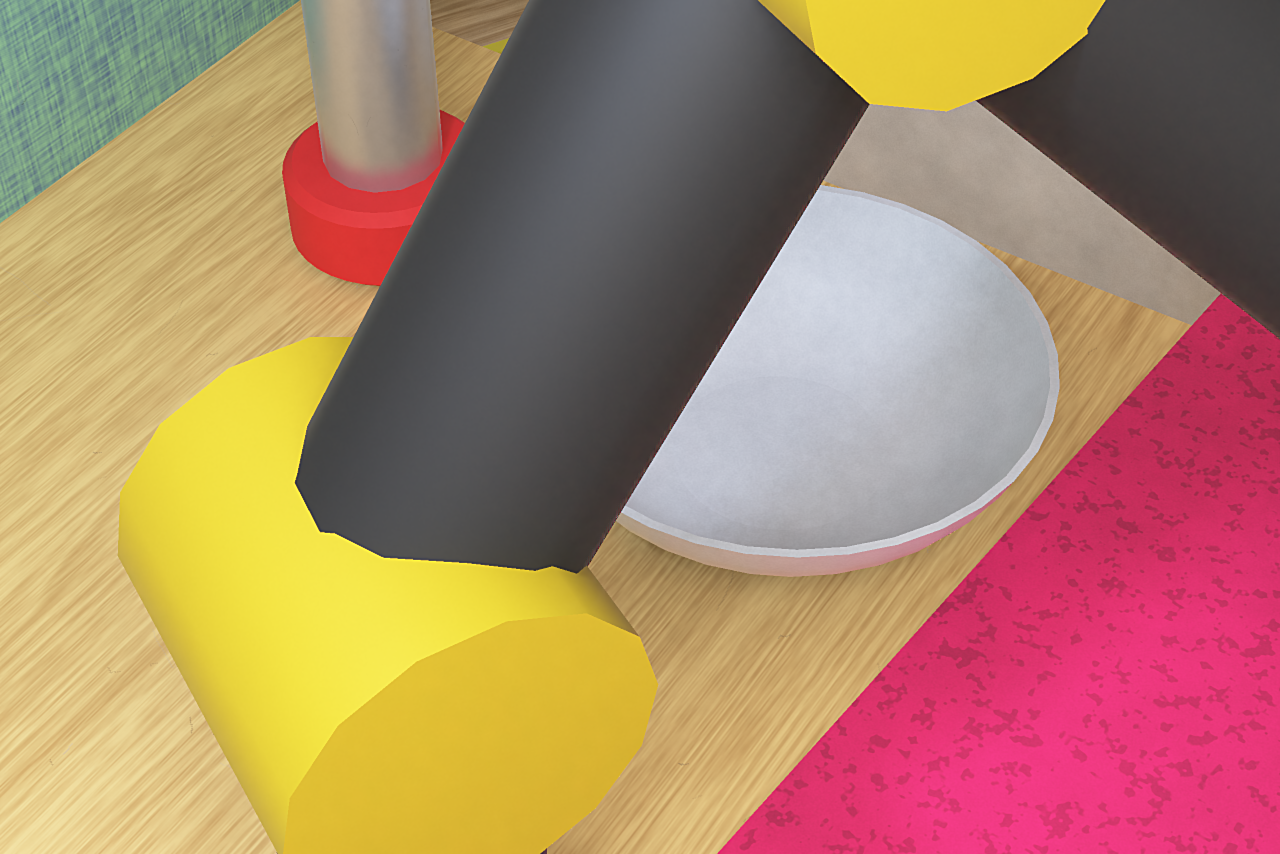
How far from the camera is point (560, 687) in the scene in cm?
39.7

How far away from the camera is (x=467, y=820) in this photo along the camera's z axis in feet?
1.342

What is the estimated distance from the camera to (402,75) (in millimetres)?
737

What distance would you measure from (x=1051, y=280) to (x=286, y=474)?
447mm

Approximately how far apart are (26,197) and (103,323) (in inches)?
3.19

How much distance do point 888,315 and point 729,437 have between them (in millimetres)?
74

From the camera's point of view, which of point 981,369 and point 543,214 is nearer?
point 543,214

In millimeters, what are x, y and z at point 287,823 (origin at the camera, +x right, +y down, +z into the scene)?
(-63, 71, 380)

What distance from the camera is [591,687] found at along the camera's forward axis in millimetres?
402

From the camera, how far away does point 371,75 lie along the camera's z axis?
73.2 centimetres

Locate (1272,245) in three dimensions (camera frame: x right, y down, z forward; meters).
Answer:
(0.118, -0.034, 0.395)

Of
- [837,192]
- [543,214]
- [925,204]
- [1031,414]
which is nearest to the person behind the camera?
[543,214]

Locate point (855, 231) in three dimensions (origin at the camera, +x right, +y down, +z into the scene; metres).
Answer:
(0.076, -0.069, 0.748)

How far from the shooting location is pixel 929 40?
13.22 inches

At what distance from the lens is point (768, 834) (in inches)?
24.15

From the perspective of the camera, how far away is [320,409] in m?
0.404

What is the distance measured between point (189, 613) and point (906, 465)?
14.00 inches

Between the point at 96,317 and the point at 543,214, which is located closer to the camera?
the point at 543,214

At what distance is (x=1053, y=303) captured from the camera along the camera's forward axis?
2.550ft

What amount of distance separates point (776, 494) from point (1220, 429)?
0.158m

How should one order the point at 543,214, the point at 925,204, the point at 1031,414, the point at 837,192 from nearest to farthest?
the point at 543,214
the point at 1031,414
the point at 837,192
the point at 925,204

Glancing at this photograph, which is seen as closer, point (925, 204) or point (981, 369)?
point (981, 369)

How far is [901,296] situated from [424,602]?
39.5 centimetres
